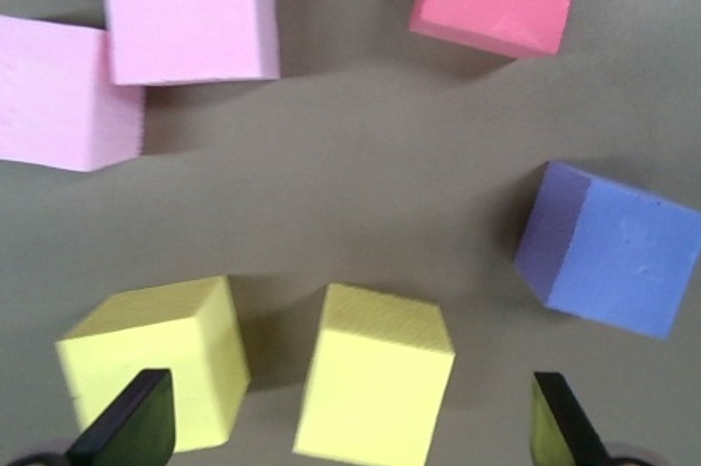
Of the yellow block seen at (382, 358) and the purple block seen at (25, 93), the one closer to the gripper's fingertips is the yellow block.
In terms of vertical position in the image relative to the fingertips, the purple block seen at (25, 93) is further up.
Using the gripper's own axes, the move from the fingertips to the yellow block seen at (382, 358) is 0.007 m to the right, 0.029 m down and 0.105 m forward.
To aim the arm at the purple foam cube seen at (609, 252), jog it 0.108 m to the right and 0.020 m up.
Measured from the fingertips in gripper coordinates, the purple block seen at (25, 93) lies 0.139 m to the left, 0.089 m up and 0.091 m forward.
